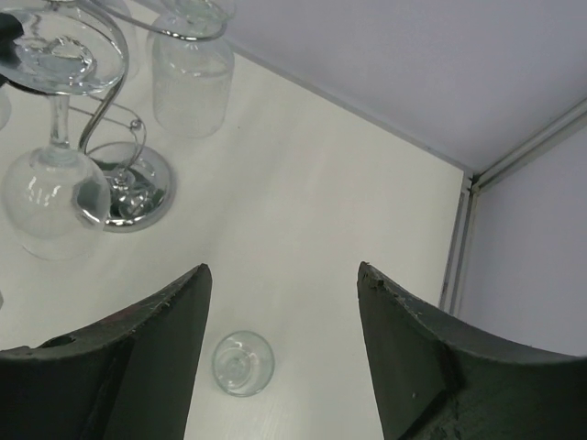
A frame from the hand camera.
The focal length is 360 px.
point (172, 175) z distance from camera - 0.572 m
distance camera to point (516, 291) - 0.544 m
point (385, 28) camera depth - 0.603 m
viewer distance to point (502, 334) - 0.529 m
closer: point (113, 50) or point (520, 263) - point (113, 50)
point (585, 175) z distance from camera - 0.524 m
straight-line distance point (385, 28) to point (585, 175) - 0.386 m
